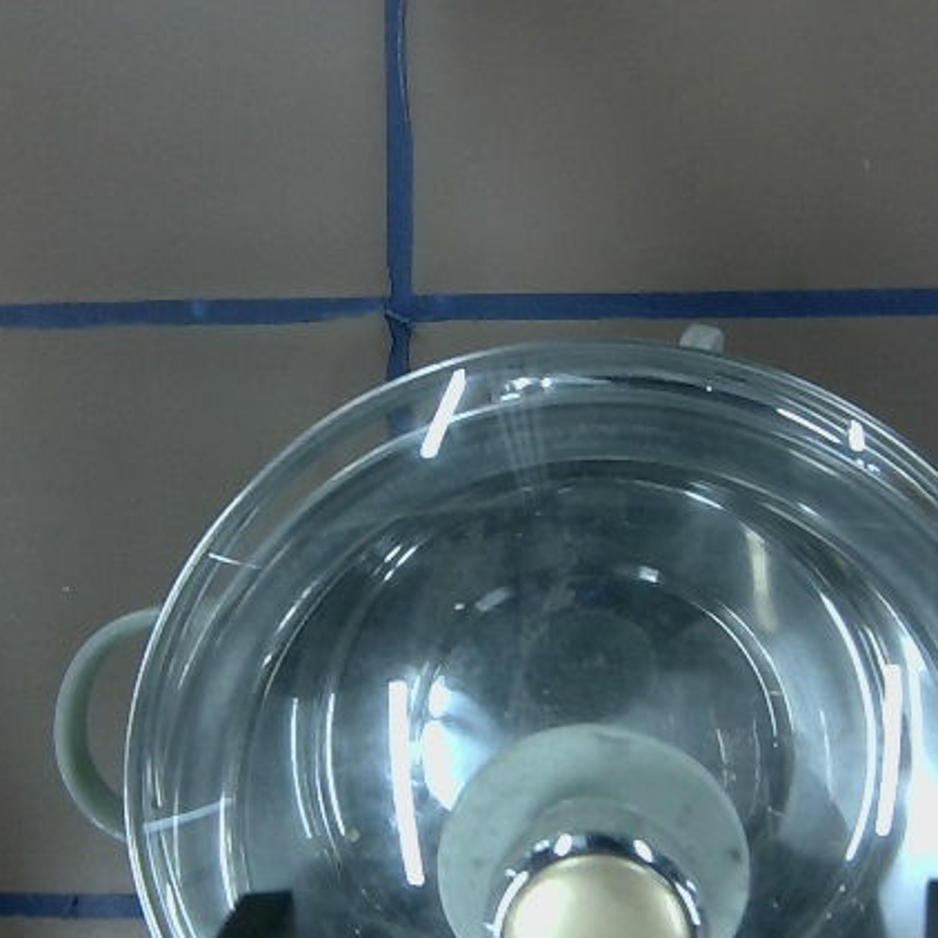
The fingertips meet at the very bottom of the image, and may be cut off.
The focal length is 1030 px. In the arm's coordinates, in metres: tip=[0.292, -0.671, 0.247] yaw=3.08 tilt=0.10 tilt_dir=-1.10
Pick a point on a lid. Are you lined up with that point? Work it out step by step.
Lid: pixel (539, 810)
Going straight down, the gripper lands at: (600, 824)
Offset right in the image: about -0.013 m
Offset up in the image: about -0.001 m
Image right, in the arm's axes = (cos(yaw), sin(yaw)) = (cos(3.08), sin(3.08)) = (-0.998, 0.062)
Image up, in the arm's axes = (-sin(yaw), cos(yaw)) = (-0.062, -0.998)
Move = offset right * image right + offset up * image up = -0.013 * (-0.998, 0.062) + (-0.001) * (-0.062, -0.998) = (0.013, 0.000) m
Target = tip + move = (0.292, -0.671) + (0.013, 0.000) = (0.305, -0.671) m
Distance to move = sqrt(0.013^2 + 0.000^2) = 0.013 m
Lined up (within 0.02 m)? 0.013 < 0.02, so yes
